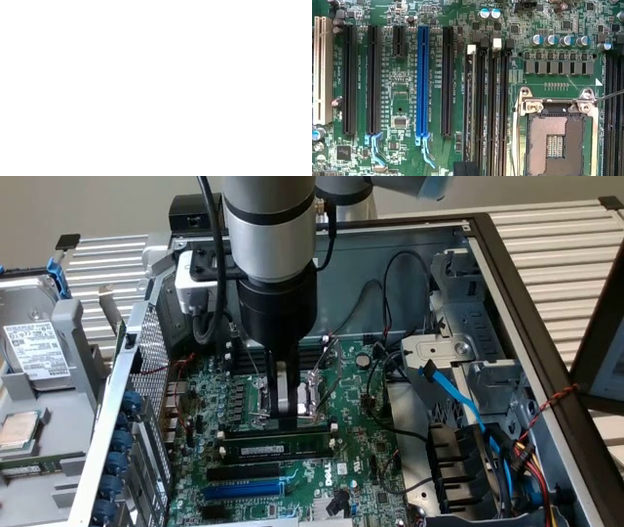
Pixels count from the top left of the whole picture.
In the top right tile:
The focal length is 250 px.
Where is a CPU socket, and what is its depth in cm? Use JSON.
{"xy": [555, 145], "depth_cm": 21.7}
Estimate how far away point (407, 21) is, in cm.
21.2
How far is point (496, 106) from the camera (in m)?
0.215
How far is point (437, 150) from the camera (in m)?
0.215
